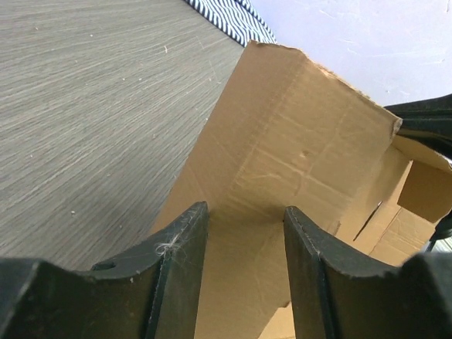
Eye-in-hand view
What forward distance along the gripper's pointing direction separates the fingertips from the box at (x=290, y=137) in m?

0.019

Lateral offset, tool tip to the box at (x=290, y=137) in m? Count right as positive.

0.022

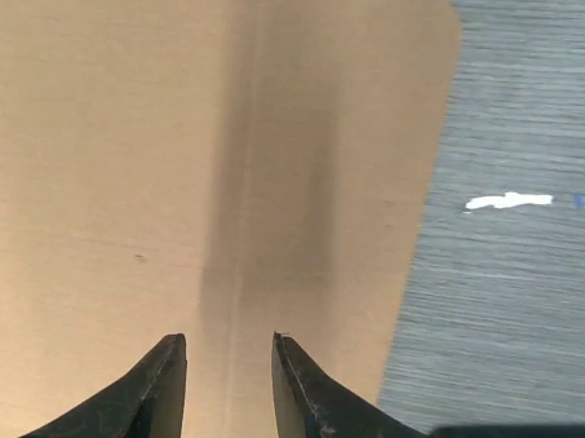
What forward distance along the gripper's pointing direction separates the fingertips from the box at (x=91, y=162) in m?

0.057

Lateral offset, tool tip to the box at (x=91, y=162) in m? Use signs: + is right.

-0.045

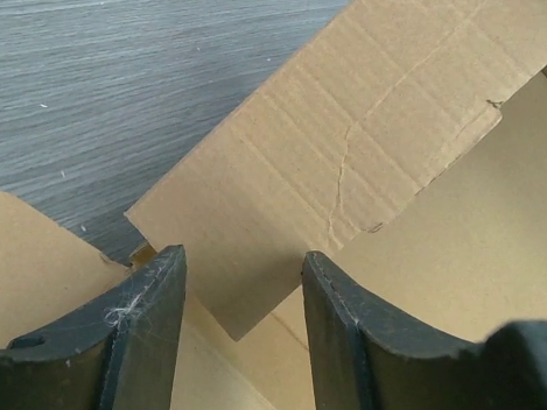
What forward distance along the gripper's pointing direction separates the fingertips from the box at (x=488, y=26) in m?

0.052

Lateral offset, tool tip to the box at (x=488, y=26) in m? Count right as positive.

0.078

